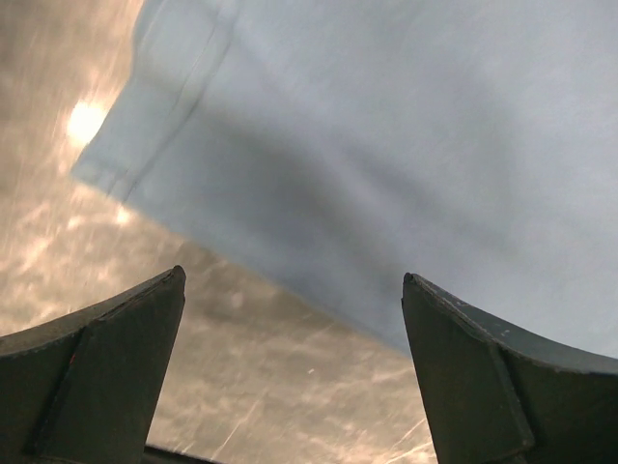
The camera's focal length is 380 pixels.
(1) How much distance lies between the surface at 80,332 and the surface at 16,130, point to point?
Solution: Around 105 mm.
(2) How much farther off is the surface at 390,310 than the surface at 212,150?
Solution: The surface at 390,310 is farther by 45 mm.
(3) Measure how much further back the surface at 16,130 is relative to the surface at 80,332.
Solution: Roughly 59 mm farther from the camera.
(4) Which is closer to where the photo was taken from, the surface at 501,197 or the surface at 221,150?
Solution: The surface at 221,150.
